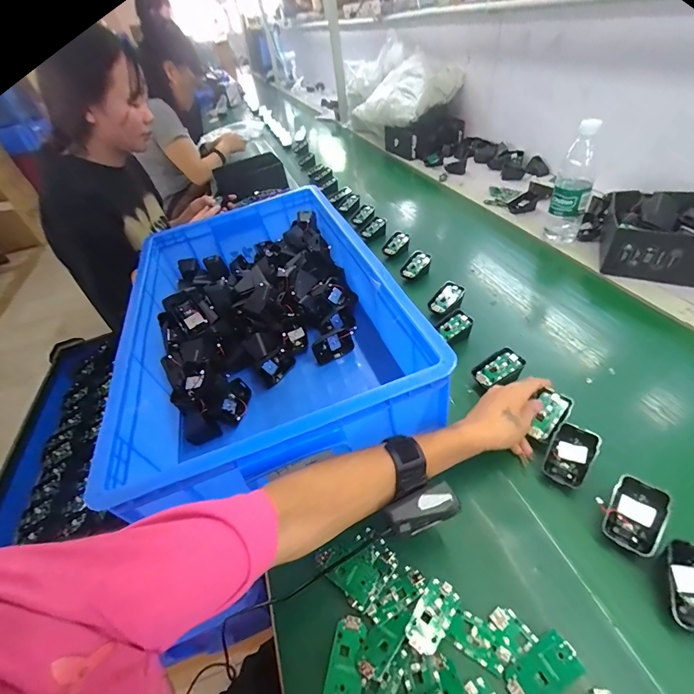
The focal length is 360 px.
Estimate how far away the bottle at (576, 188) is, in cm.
73.0
